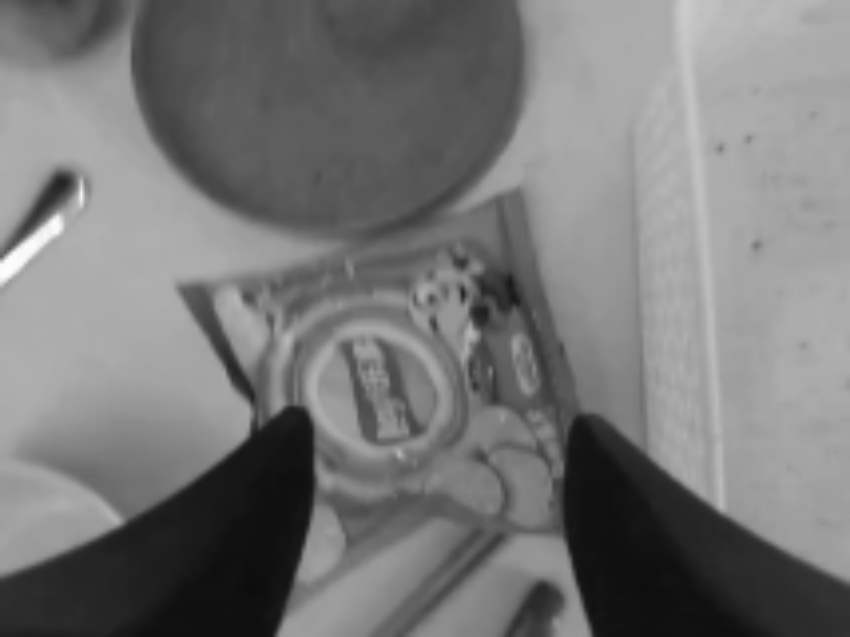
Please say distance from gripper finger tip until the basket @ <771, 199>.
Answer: 200mm
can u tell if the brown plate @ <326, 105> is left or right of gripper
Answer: left
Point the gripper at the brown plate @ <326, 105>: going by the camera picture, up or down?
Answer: up
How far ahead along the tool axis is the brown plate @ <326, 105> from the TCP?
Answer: 178mm
